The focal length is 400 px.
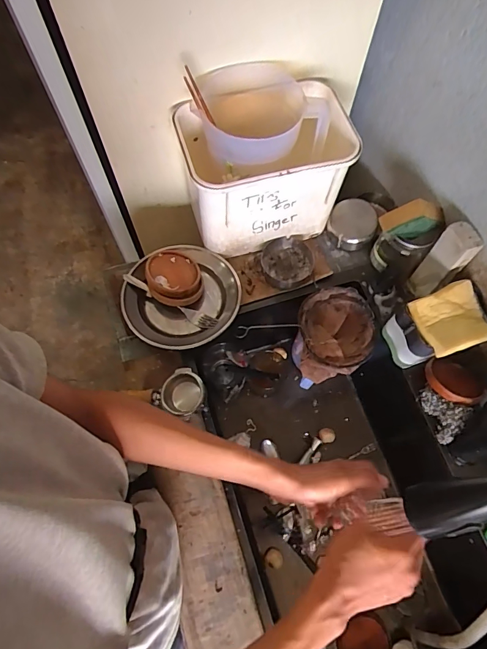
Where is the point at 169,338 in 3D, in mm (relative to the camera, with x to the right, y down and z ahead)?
(-130, 25, 691)

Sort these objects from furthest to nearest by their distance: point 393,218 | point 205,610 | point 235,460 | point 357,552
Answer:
point 393,218 → point 205,610 → point 235,460 → point 357,552

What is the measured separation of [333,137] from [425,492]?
0.546 meters

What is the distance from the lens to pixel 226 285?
0.714m

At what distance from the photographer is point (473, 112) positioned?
59.4 cm

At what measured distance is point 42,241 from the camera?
6.366ft

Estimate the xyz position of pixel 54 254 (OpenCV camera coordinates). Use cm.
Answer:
(-91.5, -33.6, 192.0)

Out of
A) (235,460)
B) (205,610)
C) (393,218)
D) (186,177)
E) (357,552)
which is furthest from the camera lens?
(186,177)

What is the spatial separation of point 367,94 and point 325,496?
0.774 metres

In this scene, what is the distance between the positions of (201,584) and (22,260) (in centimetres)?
184.8

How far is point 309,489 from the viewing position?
47.4 centimetres

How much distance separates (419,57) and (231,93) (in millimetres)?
314

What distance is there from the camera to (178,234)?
1.010 metres

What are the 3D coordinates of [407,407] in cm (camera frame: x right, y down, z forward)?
(35.8, 18.3, 86.4)

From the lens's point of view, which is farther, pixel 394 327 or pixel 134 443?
pixel 394 327

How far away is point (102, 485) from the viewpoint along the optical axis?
44.2 cm

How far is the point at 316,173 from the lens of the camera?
0.629 metres

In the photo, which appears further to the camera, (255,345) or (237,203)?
(255,345)

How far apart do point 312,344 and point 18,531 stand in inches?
20.72

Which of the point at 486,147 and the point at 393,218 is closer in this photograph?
the point at 486,147

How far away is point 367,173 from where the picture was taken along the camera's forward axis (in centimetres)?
83.7

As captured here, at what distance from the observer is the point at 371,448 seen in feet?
2.873

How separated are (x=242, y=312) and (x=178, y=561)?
42.2 centimetres
